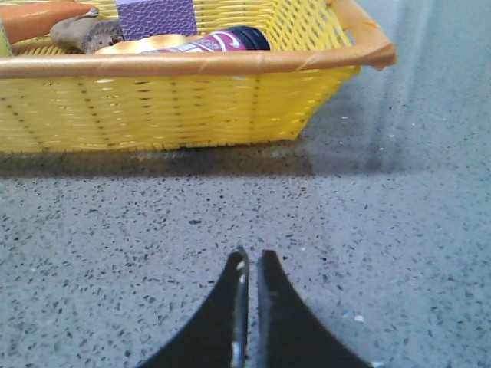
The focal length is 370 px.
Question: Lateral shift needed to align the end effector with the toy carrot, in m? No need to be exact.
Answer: Estimate: 0.20 m to the left.

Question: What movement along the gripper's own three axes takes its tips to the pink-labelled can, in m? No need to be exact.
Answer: 0.00 m to the left, 0.07 m up and 0.15 m forward to get there.

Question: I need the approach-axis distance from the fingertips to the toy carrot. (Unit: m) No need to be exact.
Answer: About 0.29 m.

